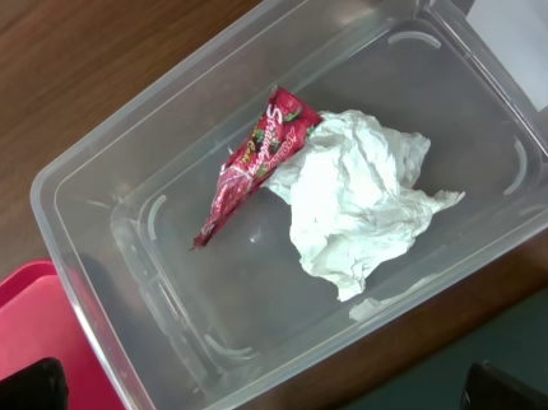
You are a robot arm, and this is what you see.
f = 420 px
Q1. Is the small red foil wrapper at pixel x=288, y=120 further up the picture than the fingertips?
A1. Yes.

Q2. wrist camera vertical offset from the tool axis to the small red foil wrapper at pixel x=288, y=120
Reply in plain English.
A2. Around 1.8 cm up, I think.

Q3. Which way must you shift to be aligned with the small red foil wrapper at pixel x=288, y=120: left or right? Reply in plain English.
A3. I'd say right.

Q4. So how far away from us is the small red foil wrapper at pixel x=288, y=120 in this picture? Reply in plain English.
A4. Close to 29.5 cm.

